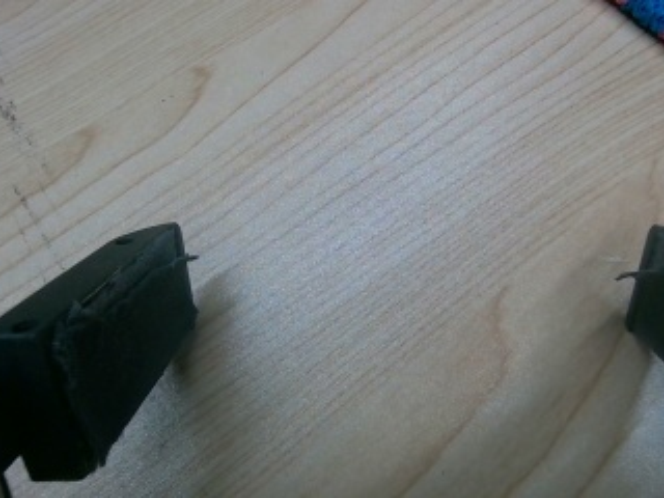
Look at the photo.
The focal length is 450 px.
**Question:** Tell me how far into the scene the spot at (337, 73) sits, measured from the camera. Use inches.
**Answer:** 4.9 in

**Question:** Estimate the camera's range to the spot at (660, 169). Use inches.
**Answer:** 4.1 in

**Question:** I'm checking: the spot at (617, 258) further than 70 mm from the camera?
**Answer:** yes

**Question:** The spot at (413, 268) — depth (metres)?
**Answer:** 0.099 m

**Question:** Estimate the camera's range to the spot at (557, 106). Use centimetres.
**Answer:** 11.4 cm

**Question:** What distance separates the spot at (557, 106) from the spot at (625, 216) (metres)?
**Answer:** 0.035 m

